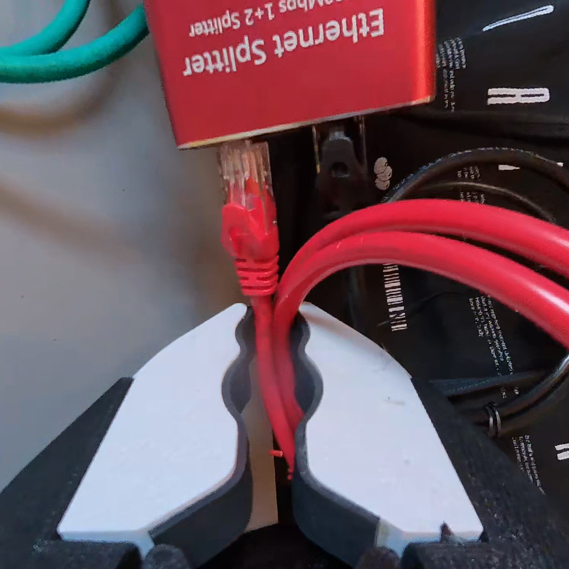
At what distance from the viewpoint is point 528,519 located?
2.45 inches

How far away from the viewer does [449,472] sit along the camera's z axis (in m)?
0.070

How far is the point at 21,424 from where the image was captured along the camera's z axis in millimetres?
121

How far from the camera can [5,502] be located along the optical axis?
62mm

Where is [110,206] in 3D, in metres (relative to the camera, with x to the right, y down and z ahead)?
(-0.067, -0.028, 0.162)

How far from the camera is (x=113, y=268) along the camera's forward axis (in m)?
0.159

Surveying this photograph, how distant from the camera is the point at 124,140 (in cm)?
17.3

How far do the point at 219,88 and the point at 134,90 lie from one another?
106mm

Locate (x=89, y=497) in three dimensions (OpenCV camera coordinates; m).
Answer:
(-0.032, 0.035, 0.063)

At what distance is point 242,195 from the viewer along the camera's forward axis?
109 mm

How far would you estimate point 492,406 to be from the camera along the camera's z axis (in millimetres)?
221

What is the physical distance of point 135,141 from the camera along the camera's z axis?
0.583 ft

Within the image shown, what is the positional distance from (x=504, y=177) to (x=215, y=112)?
0.201 meters

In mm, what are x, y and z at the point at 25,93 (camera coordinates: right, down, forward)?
(-83, -59, 139)
